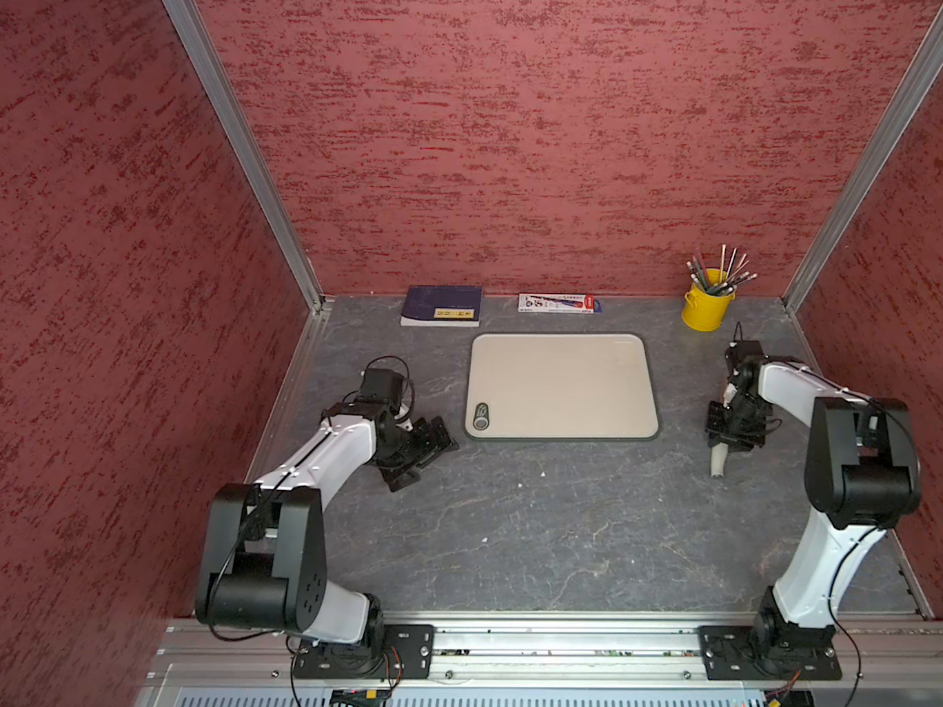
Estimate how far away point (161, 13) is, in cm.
75.8
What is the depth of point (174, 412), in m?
0.780
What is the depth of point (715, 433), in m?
0.889
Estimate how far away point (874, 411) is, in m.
0.565
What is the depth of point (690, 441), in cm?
99.3
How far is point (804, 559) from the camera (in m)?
0.615
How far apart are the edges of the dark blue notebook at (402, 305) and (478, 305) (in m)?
0.184
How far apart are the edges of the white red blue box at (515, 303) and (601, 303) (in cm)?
21.1
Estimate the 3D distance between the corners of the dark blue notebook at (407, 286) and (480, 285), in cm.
18.2
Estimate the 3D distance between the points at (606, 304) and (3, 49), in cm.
104.4
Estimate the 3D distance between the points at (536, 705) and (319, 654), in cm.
31.4
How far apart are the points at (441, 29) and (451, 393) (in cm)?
66.4
